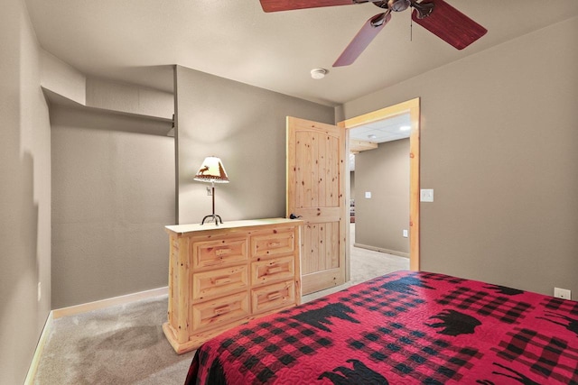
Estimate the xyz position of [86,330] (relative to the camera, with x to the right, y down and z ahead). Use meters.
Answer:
(-1.81, 1.23, 2.39)

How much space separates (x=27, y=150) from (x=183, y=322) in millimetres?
1619

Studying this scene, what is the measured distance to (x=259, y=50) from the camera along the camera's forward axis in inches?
92.0

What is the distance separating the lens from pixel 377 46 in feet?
7.51

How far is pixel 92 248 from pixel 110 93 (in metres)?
1.68

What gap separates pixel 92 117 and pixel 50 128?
0.38 m

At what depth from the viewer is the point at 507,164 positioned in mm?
2266

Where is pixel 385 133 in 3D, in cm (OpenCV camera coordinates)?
(175, -107, 487)

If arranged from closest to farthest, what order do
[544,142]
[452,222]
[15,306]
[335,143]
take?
[15,306]
[544,142]
[452,222]
[335,143]

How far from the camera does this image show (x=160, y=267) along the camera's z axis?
325 centimetres

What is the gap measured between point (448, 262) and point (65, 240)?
385cm

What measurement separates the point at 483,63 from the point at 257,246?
264 centimetres

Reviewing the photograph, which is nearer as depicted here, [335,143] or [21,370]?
[21,370]

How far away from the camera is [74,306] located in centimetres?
273

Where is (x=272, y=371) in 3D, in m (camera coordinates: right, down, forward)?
(-0.05, 0.56, 0.84)

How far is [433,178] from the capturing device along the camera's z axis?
9.04ft

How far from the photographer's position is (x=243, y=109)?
301 cm

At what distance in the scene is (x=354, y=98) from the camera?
3564 millimetres

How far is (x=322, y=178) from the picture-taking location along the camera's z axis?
11.5 ft

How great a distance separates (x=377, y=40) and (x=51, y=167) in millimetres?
3281

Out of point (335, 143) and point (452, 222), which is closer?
point (452, 222)

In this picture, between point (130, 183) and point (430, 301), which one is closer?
point (430, 301)

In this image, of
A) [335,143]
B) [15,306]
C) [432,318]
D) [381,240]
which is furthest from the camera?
[381,240]
